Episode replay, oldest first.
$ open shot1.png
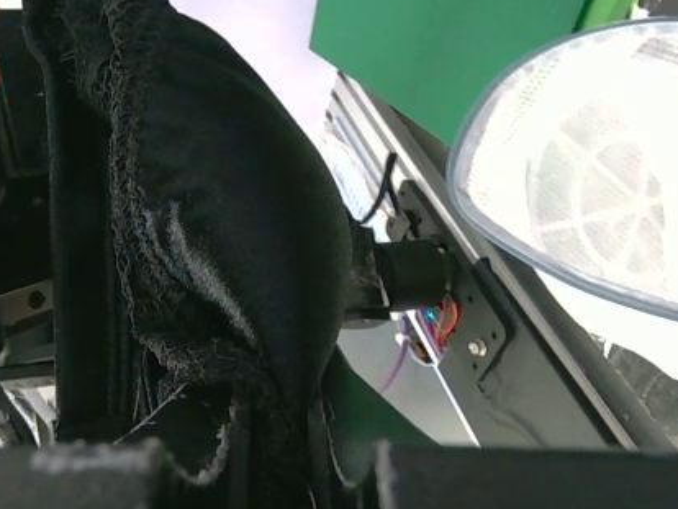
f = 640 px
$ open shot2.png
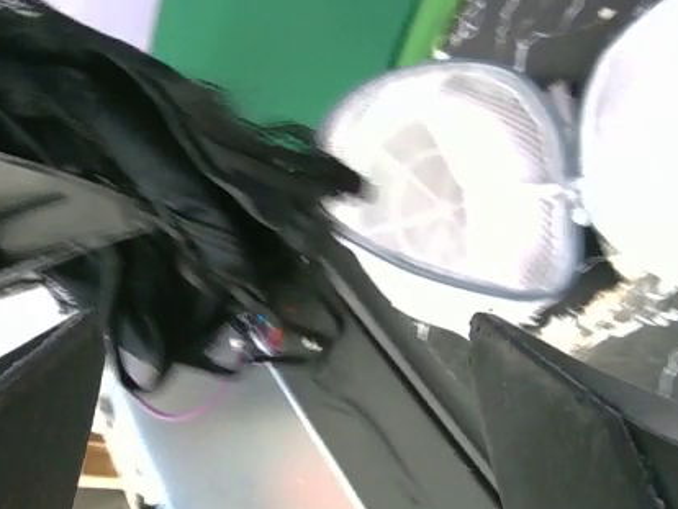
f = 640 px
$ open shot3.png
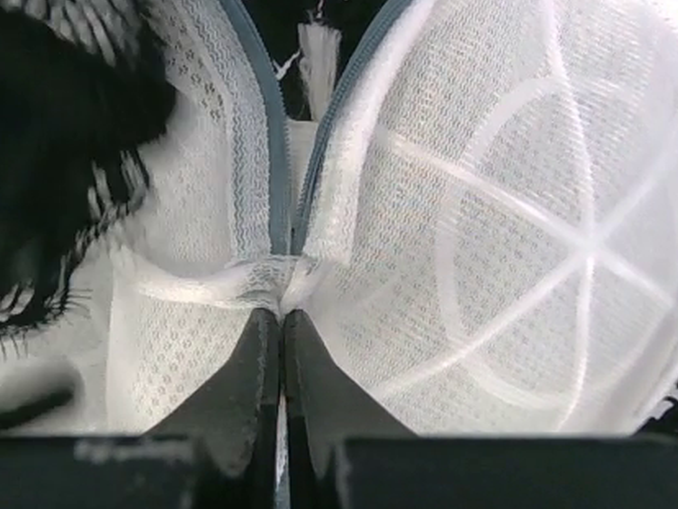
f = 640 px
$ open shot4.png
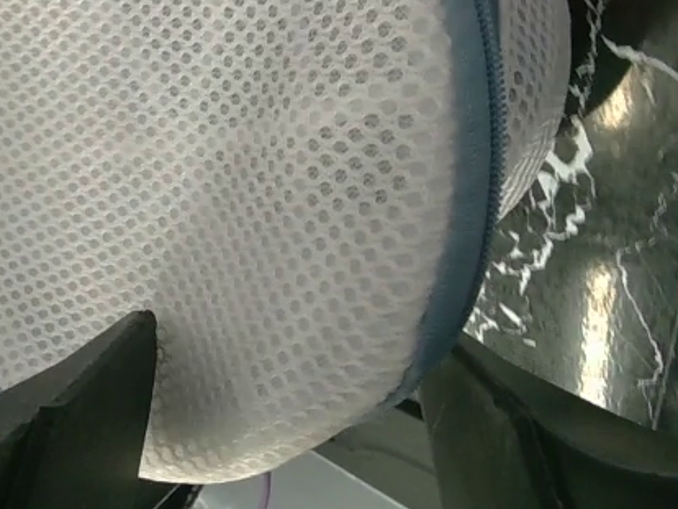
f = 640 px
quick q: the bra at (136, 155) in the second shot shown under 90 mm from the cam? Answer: no
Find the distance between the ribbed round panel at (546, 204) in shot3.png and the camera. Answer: 200 mm
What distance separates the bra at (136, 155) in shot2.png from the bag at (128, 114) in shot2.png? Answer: 15 mm
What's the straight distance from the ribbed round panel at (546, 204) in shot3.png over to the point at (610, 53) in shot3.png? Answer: 50 mm
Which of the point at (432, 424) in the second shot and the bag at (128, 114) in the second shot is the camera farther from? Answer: the point at (432, 424) in the second shot
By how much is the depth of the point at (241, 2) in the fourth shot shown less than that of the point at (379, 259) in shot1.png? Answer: 413 mm
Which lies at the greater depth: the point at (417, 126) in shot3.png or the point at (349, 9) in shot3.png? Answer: the point at (349, 9) in shot3.png
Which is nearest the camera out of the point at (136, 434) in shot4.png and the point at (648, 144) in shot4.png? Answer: the point at (136, 434) in shot4.png
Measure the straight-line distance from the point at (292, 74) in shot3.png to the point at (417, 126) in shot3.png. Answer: 56 mm
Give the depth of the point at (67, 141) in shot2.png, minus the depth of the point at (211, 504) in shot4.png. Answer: -699 mm
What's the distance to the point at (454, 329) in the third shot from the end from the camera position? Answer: 440 mm
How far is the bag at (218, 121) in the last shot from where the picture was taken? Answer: 136 mm
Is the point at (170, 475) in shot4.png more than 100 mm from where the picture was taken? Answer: yes
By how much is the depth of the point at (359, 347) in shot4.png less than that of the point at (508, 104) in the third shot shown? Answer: 73 mm
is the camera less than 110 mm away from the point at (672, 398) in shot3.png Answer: no
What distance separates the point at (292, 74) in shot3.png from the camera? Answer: 215 mm
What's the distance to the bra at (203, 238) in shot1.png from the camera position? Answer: 106 mm
